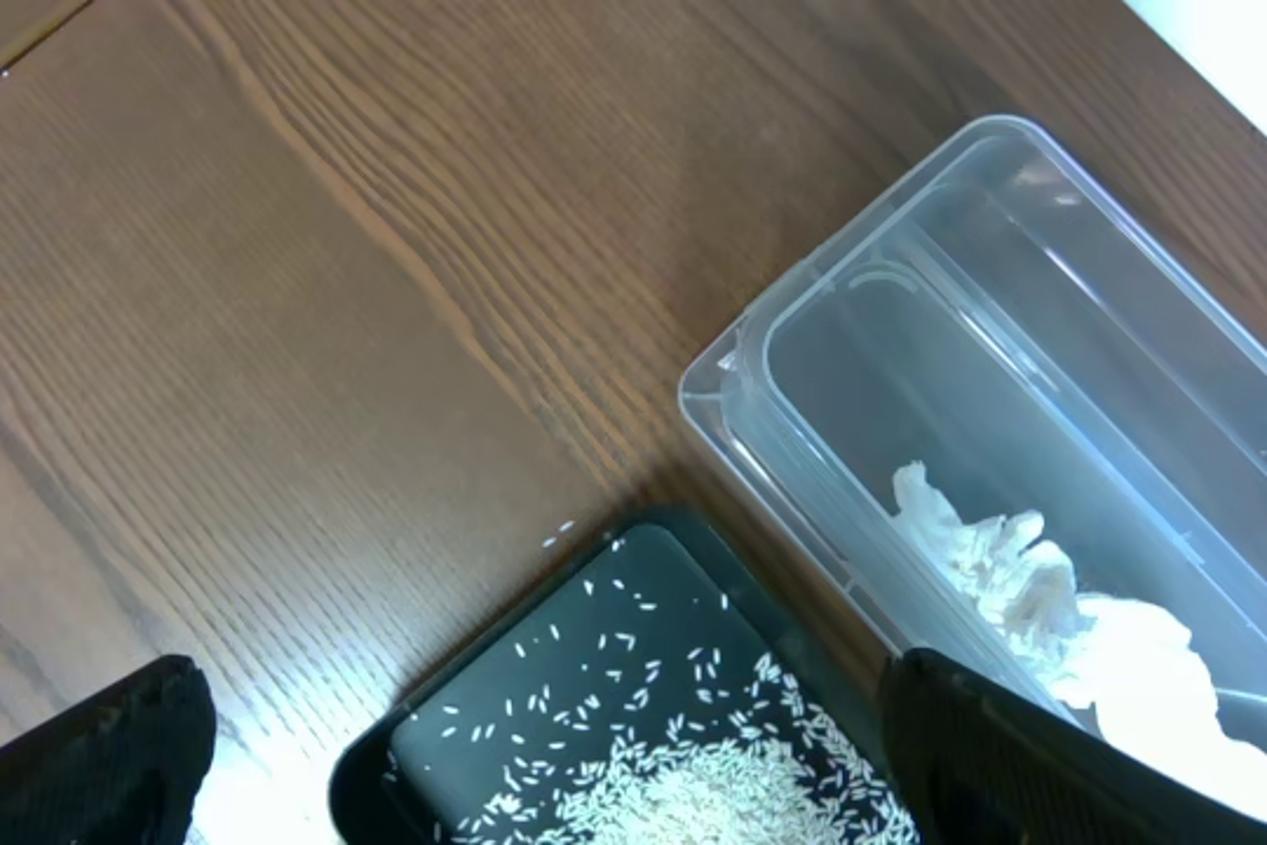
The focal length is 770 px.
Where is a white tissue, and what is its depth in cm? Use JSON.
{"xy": [1101, 644], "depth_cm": 29.7}
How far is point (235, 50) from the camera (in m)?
0.378
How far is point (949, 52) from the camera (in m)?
0.374
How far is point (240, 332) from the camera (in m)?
0.361
